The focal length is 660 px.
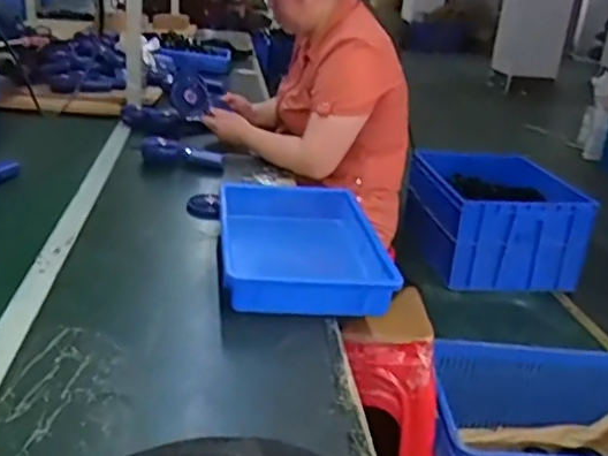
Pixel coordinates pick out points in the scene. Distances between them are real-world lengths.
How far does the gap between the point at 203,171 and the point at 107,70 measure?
30.49 inches

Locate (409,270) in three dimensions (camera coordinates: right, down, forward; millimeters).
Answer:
(390, 156, 2470)

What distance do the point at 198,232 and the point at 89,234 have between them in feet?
0.581

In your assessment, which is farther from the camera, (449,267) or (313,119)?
(449,267)

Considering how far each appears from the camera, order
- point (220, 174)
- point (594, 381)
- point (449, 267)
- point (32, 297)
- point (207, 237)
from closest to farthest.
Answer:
point (32, 297) → point (207, 237) → point (220, 174) → point (594, 381) → point (449, 267)

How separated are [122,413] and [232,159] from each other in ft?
2.728

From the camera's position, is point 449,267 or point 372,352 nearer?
point 372,352

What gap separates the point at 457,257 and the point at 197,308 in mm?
1707

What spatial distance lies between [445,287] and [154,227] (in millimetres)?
1549

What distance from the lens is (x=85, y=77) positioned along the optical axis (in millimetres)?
1895

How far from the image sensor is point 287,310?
35.15 inches

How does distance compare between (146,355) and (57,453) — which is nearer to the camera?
(57,453)

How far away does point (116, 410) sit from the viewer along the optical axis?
0.674 m

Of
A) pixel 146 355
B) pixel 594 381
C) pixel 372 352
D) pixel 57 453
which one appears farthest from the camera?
pixel 594 381

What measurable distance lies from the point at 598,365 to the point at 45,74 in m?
1.659

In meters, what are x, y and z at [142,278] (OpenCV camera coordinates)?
(-0.235, 0.073, 0.944)

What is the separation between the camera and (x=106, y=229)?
107.6 centimetres

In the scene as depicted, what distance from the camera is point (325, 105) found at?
1.365m

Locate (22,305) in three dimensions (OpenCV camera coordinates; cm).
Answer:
(-36.9, 10.2, 84.1)

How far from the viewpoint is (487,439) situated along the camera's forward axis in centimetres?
169.0

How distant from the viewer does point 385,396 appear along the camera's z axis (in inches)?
48.70

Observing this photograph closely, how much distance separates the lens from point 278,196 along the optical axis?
3.917 ft

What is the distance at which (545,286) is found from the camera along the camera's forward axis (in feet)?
8.082
